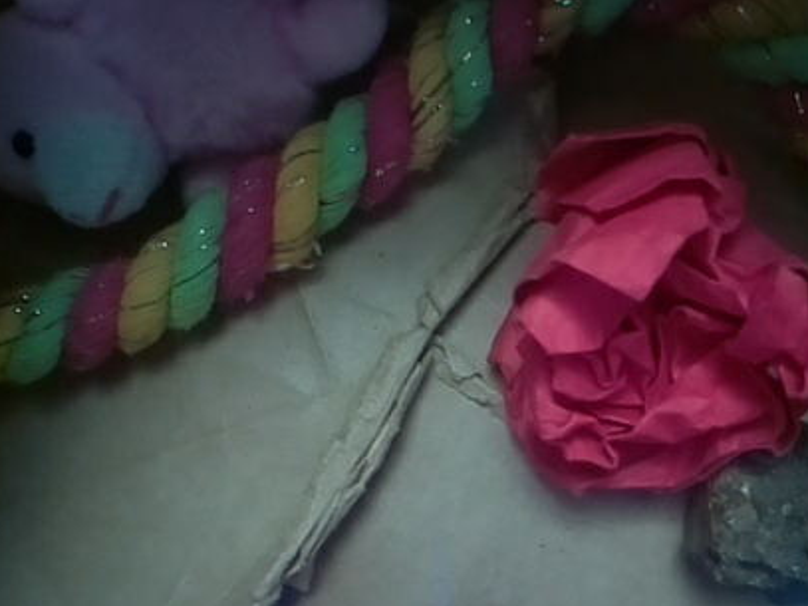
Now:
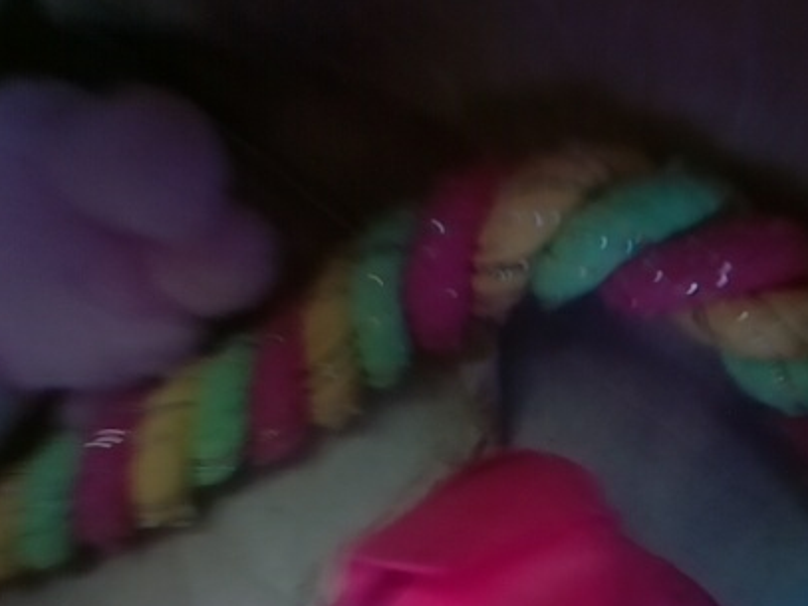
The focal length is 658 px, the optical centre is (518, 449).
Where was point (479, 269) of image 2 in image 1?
[545, 1]
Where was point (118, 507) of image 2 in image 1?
[260, 246]
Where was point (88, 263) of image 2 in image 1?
[243, 23]
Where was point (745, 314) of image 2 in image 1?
[738, 7]
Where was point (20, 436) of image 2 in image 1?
[165, 199]
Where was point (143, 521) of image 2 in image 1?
[278, 263]
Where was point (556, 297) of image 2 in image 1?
[602, 19]
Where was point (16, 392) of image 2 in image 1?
[174, 150]
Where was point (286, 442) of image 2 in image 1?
[392, 179]
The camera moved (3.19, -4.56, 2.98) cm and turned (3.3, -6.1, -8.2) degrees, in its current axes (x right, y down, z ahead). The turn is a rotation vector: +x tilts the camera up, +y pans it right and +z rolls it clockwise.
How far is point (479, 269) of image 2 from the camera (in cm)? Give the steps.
Match in image 1: (545, 1)
Lens distortion: too large to triangulate
Estimated depth: about 8.2 cm
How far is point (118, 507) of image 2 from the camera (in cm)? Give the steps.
Match in image 1: (260, 246)
Lens distortion: too large to triangulate
Estimated depth: about 9.9 cm
